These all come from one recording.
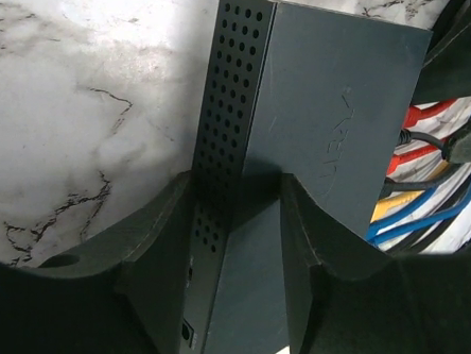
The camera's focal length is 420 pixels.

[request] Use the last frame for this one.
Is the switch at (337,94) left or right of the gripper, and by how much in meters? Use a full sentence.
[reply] The side-to-side move that centers the gripper on the switch at (337,94) is 0.04 meters right.
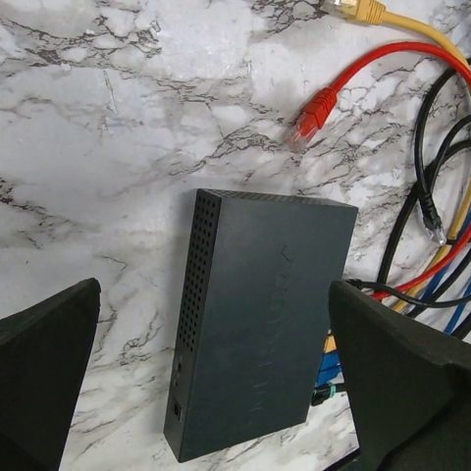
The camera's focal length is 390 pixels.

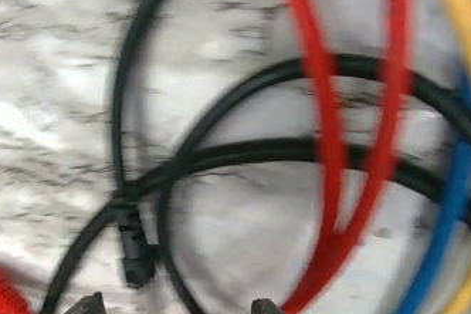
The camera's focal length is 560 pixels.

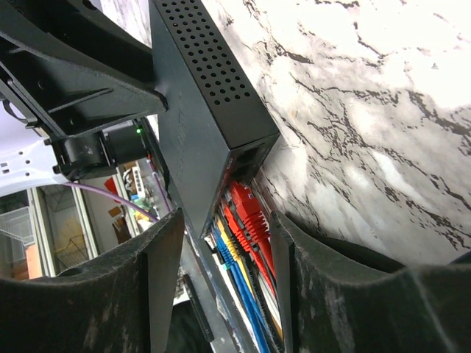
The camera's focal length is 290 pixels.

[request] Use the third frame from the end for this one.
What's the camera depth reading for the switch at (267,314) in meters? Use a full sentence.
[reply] The picture puts the switch at (267,314) at a depth of 0.22 meters.
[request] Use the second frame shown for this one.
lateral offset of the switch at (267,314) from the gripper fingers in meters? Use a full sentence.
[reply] Centering the tool tip on the switch at (267,314) calls for a sideways translation of 0.03 meters right.
